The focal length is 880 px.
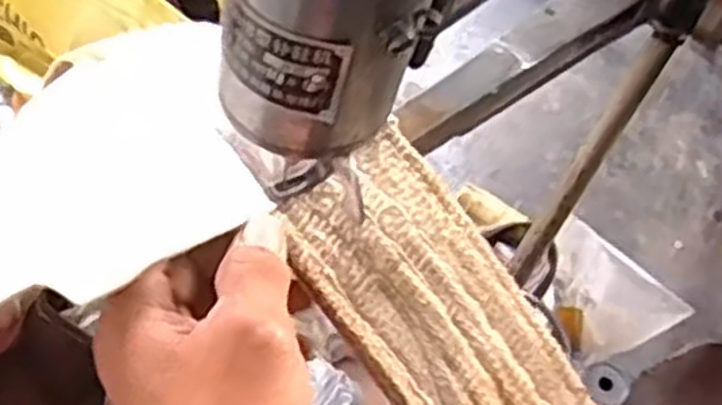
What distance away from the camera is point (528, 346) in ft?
1.184

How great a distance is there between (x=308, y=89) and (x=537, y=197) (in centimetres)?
71.6

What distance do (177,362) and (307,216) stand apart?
0.092 meters

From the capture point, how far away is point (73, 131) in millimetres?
371

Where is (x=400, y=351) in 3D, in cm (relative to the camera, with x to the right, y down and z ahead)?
(1.3, 5.7, 34.1)

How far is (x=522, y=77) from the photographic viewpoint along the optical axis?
0.425 m

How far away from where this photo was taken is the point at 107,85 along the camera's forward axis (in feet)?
1.284

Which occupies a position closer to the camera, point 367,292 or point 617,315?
point 367,292

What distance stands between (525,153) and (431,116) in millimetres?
616

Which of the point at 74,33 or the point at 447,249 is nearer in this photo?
the point at 447,249

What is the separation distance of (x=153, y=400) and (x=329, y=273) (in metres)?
0.093

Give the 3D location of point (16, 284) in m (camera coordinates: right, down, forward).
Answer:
(-0.119, 0.028, 0.291)

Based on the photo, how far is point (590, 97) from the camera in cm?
104.9

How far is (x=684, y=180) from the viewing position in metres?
1.007

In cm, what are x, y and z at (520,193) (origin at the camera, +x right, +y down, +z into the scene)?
(15.3, -0.7, 95.2)

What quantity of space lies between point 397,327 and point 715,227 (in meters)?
0.695

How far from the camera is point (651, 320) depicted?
31.17 inches

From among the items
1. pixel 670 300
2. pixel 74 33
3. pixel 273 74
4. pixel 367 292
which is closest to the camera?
pixel 273 74

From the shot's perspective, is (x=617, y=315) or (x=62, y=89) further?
(x=617, y=315)

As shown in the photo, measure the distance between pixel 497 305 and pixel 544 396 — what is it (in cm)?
3.8

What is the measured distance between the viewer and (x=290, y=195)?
352 mm

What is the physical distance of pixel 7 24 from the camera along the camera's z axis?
0.733 meters

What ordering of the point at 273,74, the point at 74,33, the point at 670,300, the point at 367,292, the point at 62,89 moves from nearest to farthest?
the point at 273,74, the point at 367,292, the point at 62,89, the point at 74,33, the point at 670,300
